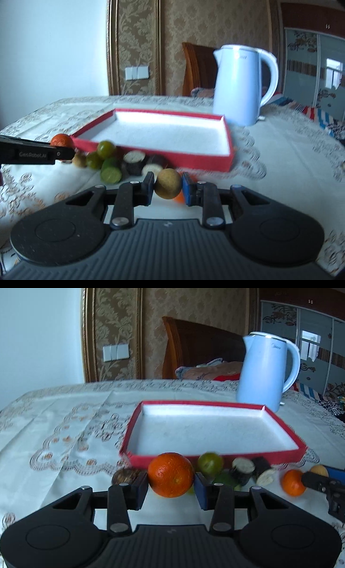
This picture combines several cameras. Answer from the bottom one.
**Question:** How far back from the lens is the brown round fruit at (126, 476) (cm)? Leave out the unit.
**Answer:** 21.0

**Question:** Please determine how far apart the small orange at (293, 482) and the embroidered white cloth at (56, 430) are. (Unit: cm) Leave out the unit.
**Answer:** 46.0

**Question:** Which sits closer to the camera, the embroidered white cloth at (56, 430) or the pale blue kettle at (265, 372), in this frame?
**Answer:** embroidered white cloth

